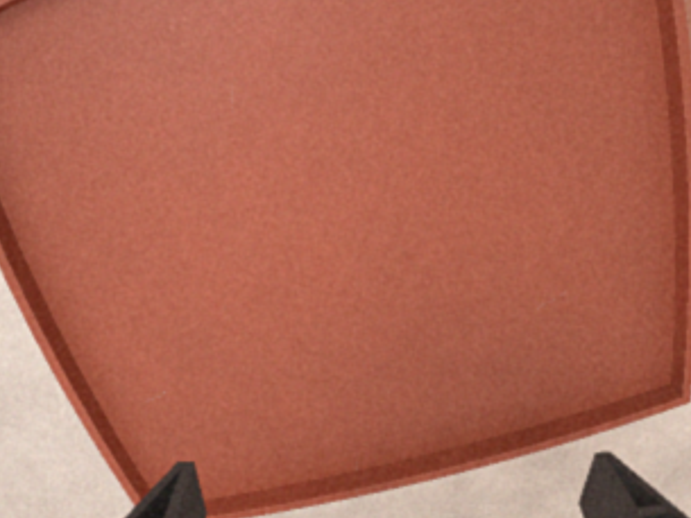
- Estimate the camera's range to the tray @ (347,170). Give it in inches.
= 8.6
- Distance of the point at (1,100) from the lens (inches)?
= 7.8
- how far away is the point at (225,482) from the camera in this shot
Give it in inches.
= 10.9
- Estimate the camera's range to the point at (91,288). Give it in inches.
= 9.1
